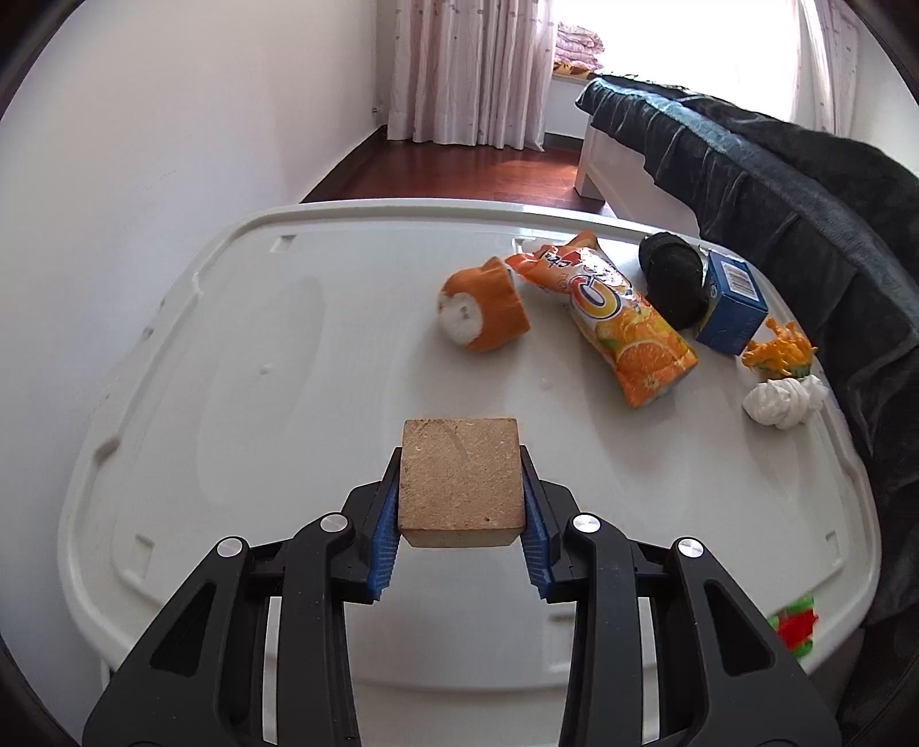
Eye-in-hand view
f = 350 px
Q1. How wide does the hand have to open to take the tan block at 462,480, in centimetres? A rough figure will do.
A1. About 3 cm.

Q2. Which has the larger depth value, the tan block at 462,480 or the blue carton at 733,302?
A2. The blue carton.

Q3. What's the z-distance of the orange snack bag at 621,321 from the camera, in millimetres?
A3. About 195 mm.

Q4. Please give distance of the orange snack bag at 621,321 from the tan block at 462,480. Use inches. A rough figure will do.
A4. About 6 in.

